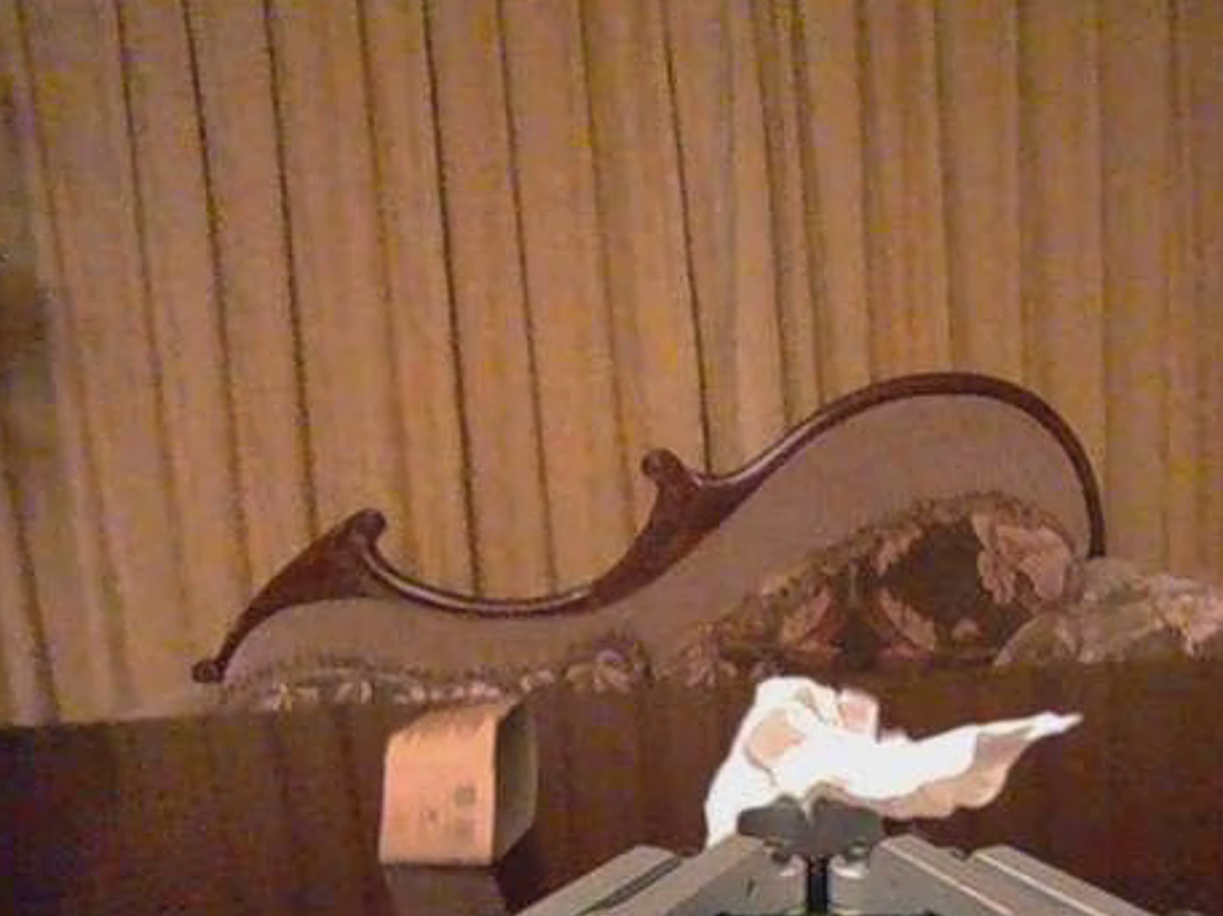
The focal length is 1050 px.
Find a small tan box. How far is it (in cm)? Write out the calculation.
Location: (461, 764)
Edge pixels: (456, 708), (456, 863)
Apparent size = 863 - 708 = 155 px
True size ~ 7.4 cm
Depth = focal length * true size / apparent size = 1050 * 7.4 / 155 = 50.1 cm
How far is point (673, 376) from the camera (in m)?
2.380
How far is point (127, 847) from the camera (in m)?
0.509
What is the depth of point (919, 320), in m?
2.400
